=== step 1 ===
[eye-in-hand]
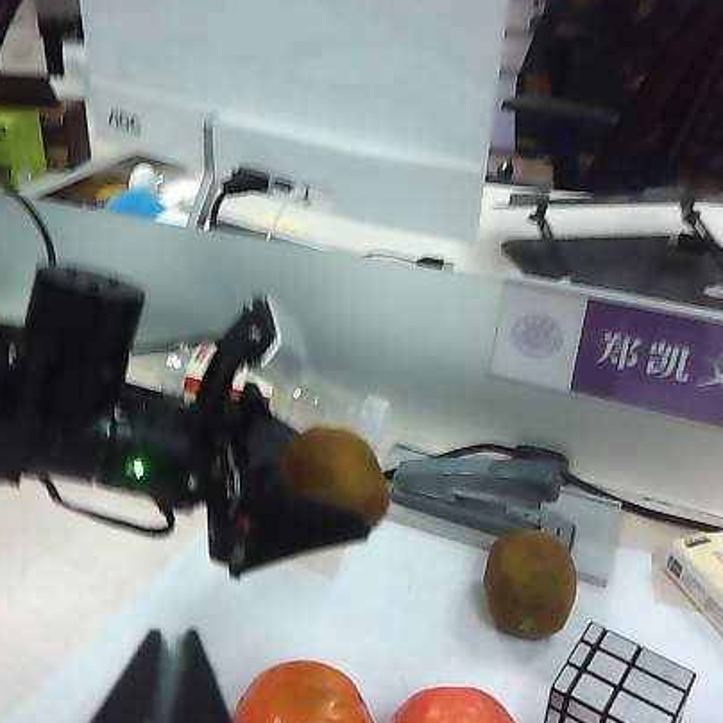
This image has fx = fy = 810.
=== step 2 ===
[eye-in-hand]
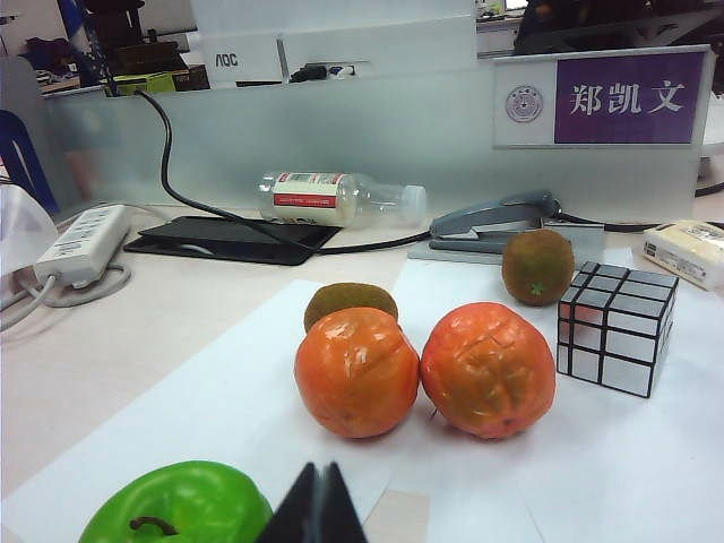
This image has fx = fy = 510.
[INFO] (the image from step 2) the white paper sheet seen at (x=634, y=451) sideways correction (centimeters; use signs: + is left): -15
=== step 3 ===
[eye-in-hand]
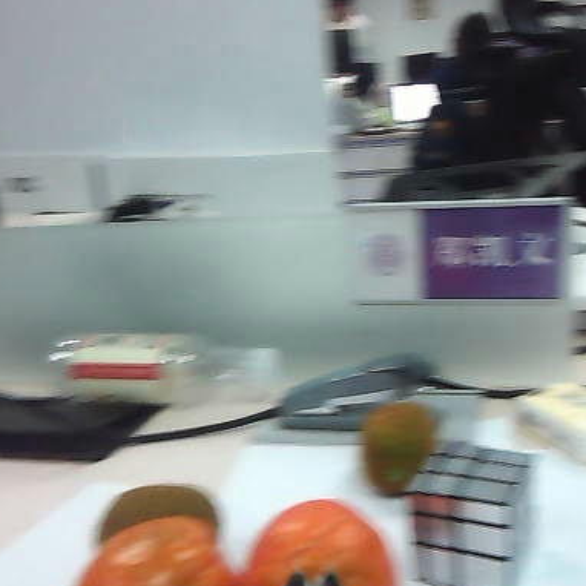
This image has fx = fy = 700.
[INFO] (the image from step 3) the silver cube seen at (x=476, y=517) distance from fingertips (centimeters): 28
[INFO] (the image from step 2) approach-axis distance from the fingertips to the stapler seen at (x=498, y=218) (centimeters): 39
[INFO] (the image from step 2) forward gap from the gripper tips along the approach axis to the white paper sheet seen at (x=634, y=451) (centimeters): 13
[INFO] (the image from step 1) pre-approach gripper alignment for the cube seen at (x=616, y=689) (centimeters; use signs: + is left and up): -20, -31
